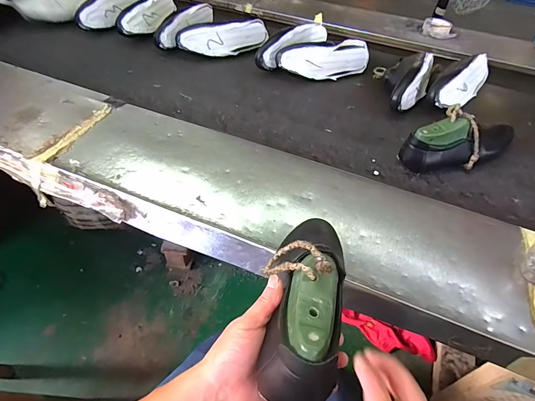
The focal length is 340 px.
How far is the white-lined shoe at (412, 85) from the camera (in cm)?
87.2
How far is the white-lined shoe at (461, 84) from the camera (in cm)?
86.7
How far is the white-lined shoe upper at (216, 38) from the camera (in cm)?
99.5
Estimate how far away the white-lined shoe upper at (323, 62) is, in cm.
92.2
